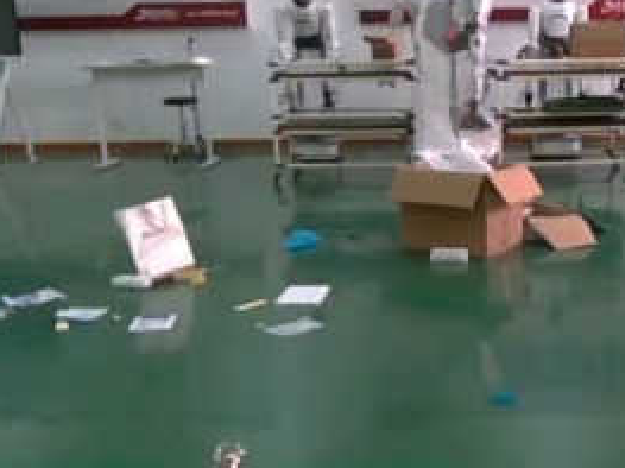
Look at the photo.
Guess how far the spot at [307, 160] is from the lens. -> Around 699.4 centimetres
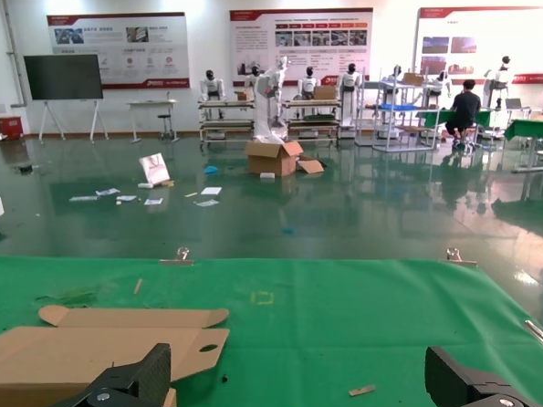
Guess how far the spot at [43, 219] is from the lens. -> Around 331.7 centimetres
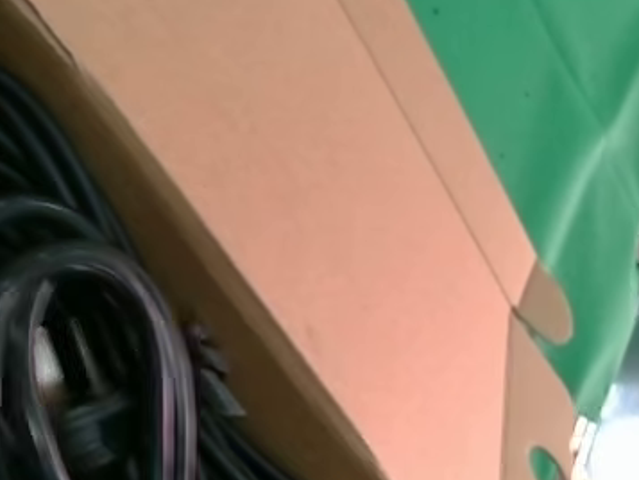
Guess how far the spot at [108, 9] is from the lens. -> Around 16.4 centimetres
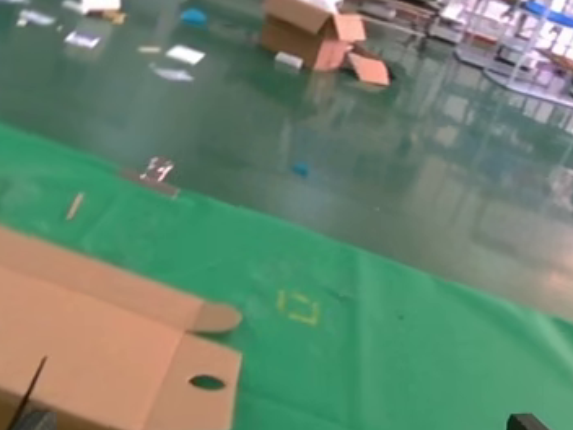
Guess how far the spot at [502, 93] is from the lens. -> Around 575.2 centimetres
